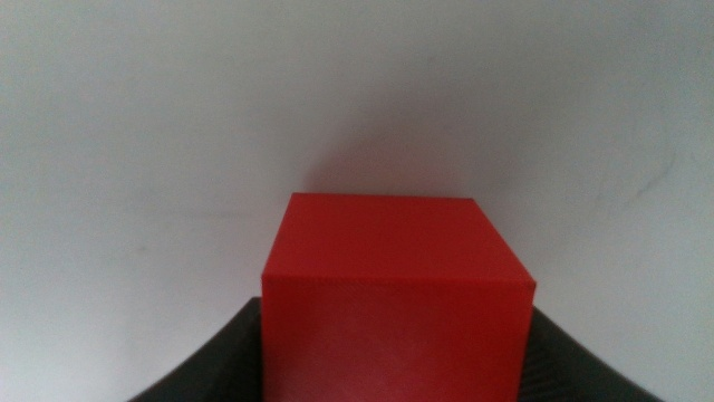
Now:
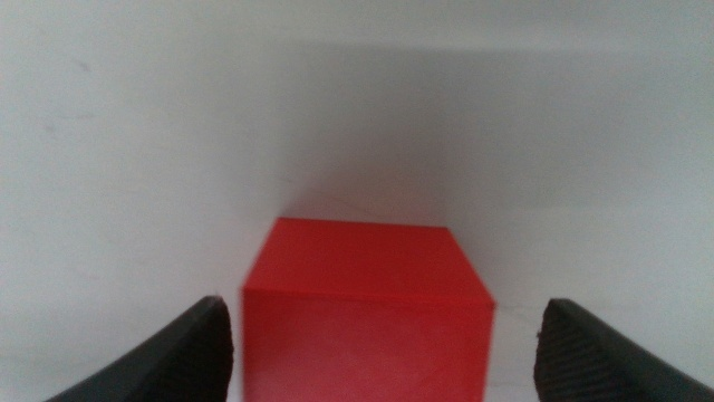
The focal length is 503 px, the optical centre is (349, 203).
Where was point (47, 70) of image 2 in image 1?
out of view
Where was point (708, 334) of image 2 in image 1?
out of view
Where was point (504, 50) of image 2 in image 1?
out of view
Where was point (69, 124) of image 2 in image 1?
out of view
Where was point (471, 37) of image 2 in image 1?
out of view
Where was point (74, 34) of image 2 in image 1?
out of view
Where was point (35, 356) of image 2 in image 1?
out of view
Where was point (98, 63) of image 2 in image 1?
out of view
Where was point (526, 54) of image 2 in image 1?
out of view
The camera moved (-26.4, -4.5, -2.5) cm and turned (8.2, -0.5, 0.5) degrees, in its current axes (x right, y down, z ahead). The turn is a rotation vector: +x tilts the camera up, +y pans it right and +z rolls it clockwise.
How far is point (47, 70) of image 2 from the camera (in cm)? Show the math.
Match in image 1: out of view, so can't triangulate
Depth by eye ≈ 13.3 cm
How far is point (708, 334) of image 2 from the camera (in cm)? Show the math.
Match in image 1: out of view, so can't triangulate
Depth by eye ≈ 15.4 cm
